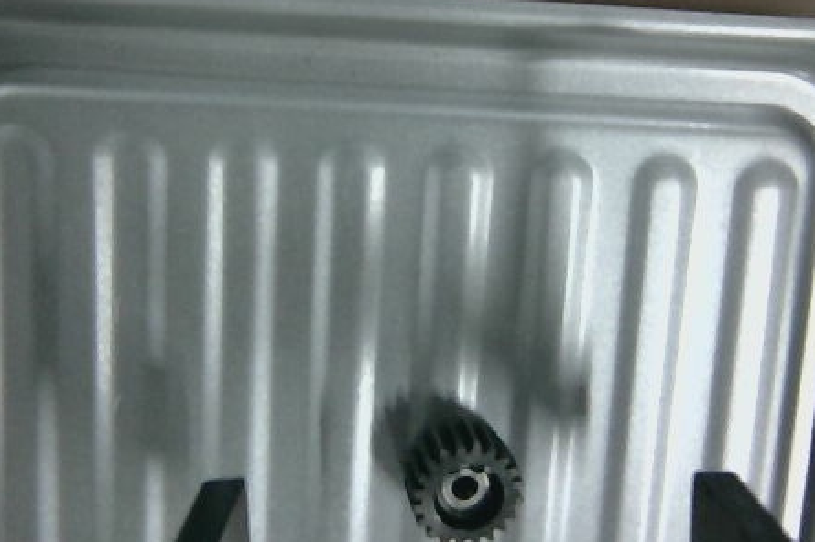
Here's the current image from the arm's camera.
Horizontal and vertical move so the jaws point at the small black bearing gear?
=> left by 0.1 centimetres / up by 0.5 centimetres
